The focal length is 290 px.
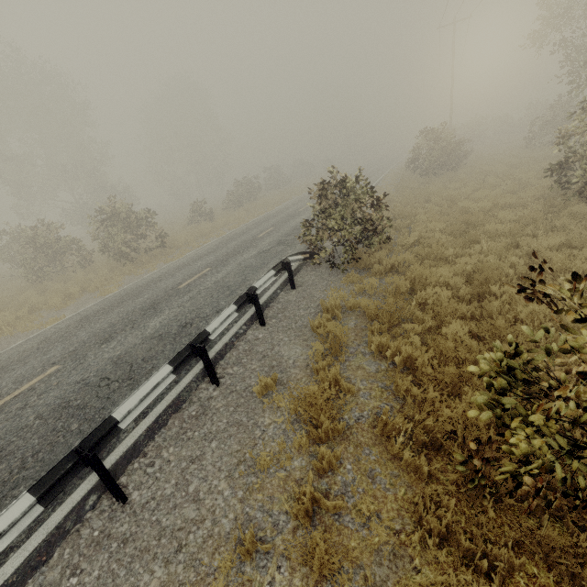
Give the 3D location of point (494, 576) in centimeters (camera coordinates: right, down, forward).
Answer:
(159, 224, 232)

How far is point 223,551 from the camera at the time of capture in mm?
2936

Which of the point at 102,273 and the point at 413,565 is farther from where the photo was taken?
the point at 102,273

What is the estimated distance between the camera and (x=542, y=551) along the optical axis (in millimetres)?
2496

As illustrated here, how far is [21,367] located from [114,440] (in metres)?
4.74

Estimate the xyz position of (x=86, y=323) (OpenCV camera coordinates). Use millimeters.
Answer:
(-6271, 904, 8898)

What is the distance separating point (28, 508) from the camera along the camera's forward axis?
2.96 meters

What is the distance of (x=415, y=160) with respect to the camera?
68.2 ft

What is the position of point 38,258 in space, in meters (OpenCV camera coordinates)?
(-13.94, -1.93, 16.08)

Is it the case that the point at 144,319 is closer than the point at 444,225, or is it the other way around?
the point at 144,319

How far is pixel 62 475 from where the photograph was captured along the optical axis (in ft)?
10.6

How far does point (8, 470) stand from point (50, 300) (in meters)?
9.39

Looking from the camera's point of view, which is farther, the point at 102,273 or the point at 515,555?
the point at 102,273

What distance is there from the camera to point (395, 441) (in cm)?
369

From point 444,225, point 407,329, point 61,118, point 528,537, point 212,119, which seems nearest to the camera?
point 528,537

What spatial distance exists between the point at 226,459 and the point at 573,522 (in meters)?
3.68

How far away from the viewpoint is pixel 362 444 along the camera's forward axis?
3693 mm

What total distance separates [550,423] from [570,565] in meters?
1.32

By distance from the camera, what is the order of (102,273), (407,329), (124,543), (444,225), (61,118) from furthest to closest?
(61,118) → (102,273) → (444,225) → (407,329) → (124,543)

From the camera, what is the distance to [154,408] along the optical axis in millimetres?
4855

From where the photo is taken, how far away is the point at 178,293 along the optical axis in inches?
372

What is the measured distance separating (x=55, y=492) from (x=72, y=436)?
1624mm
